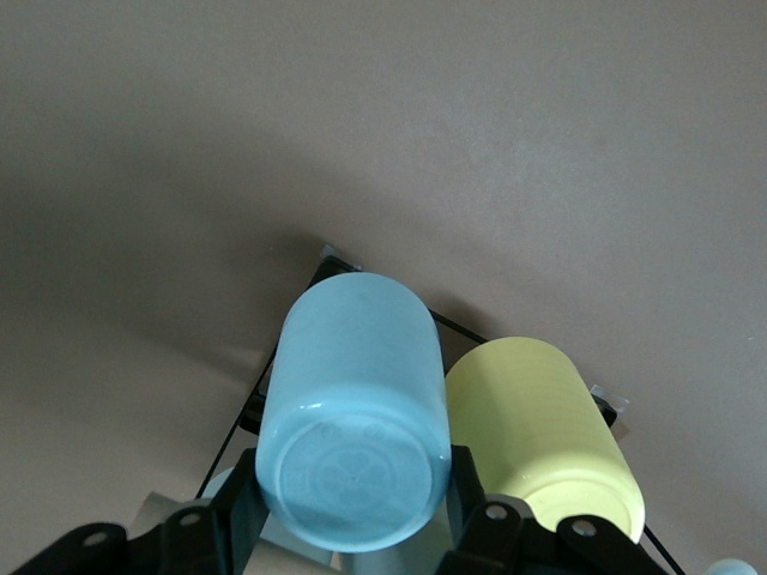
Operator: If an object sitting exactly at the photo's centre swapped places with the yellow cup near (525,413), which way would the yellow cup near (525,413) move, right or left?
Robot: left
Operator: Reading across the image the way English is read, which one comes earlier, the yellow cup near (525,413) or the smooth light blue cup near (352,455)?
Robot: the smooth light blue cup
